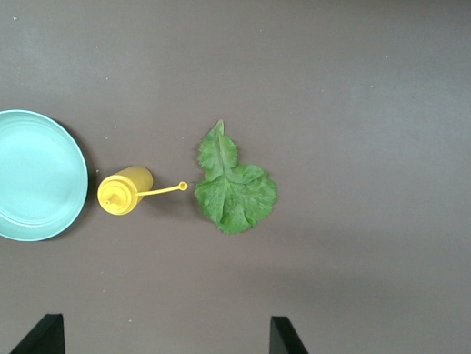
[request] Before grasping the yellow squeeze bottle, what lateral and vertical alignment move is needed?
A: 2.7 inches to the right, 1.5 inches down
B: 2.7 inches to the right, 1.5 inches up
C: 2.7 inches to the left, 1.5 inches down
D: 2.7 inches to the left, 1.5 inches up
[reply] D: 2.7 inches to the left, 1.5 inches up
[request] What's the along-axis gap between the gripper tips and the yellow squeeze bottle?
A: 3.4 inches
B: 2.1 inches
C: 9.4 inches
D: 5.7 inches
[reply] C: 9.4 inches
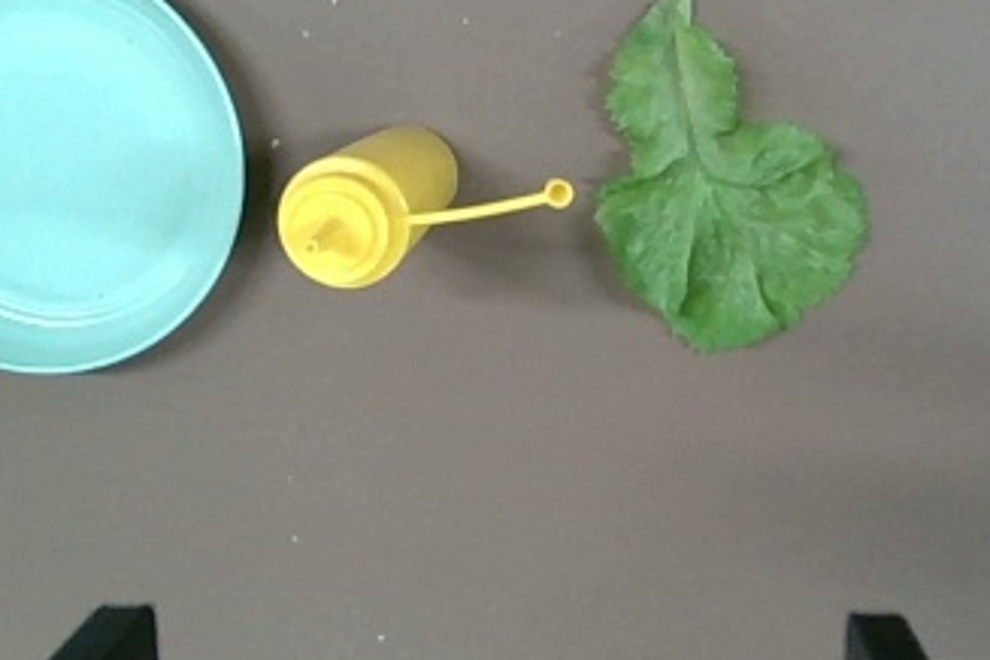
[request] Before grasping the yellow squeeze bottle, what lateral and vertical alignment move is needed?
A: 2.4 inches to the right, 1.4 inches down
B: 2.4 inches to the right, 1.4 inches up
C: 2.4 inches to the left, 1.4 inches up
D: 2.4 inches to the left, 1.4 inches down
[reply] C: 2.4 inches to the left, 1.4 inches up
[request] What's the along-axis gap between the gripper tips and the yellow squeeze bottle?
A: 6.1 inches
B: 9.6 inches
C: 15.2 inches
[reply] B: 9.6 inches
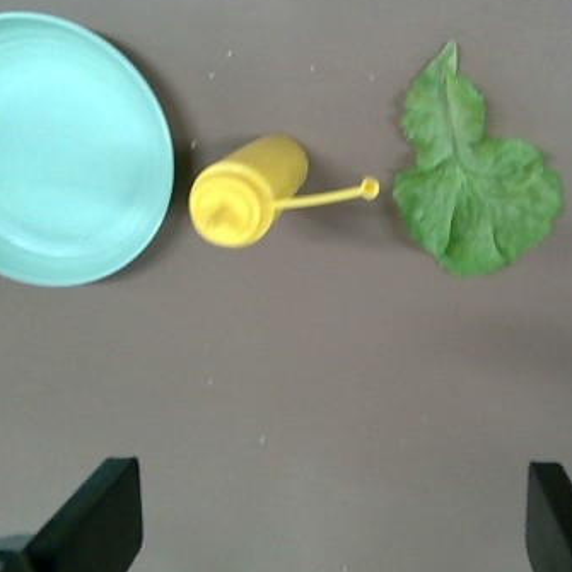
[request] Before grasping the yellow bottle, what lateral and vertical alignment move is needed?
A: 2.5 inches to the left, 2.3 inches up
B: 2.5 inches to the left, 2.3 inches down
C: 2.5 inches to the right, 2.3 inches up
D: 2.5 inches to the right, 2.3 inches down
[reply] A: 2.5 inches to the left, 2.3 inches up
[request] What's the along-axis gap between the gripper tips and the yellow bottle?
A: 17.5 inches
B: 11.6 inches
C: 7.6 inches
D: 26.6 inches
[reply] C: 7.6 inches
